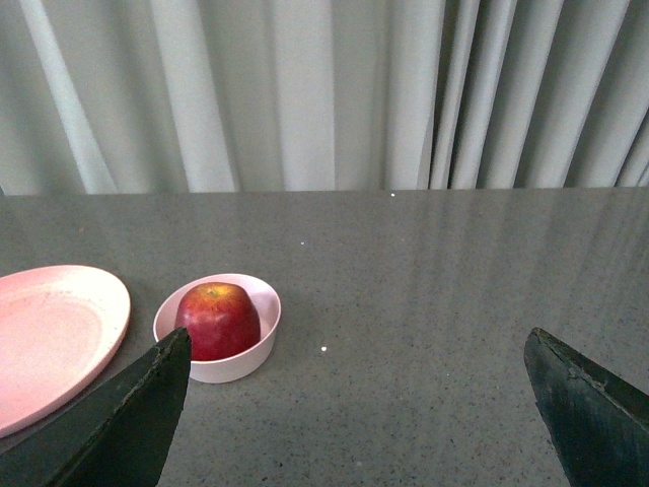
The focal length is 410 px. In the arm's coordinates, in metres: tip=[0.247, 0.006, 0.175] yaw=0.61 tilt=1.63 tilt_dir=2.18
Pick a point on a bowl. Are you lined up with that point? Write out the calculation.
Bowl: at (228, 369)
Going straight down, the gripper lands: below the picture
Error right in the picture ~ -0.099 m
Error up in the picture ~ 0.189 m
Picture right, in the arm's axes = (cos(yaw), sin(yaw)) = (cos(0.61), sin(0.61)) = (0.820, 0.573)
Picture up, in the arm's axes = (-sin(yaw), cos(yaw)) = (-0.573, 0.820)
Move = error right * picture right + error up * picture up = -0.099 * (0.820, 0.573) + 0.189 * (-0.573, 0.820) = (-0.189, 0.098) m
Goal = tip + move = (0.247, 0.006) + (-0.189, 0.098) = (0.058, 0.104) m
Length of the move = sqrt((-0.189)**2 + 0.098**2) = 0.213 m
Lined up (within 0.02 m)? 0.213 >= 0.02, so no
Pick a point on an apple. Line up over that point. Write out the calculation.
Apple: at (217, 311)
Going straight down, the gripper lands: below the picture
Error right in the picture ~ -0.106 m
Error up in the picture ~ 0.207 m
Picture right, in the arm's axes = (cos(yaw), sin(yaw)) = (cos(0.61), sin(0.61)) = (0.820, 0.573)
Picture up, in the arm's axes = (-sin(yaw), cos(yaw)) = (-0.573, 0.820)
Move = error right * picture right + error up * picture up = -0.106 * (0.820, 0.573) + 0.207 * (-0.573, 0.820) = (-0.206, 0.109) m
Goal = tip + move = (0.247, 0.006) + (-0.206, 0.109) = (0.041, 0.115) m
Length of the move = sqrt((-0.206)**2 + 0.109**2) = 0.233 m
Lined up before the move (within 0.02 m)? 0.233 >= 0.02, so no
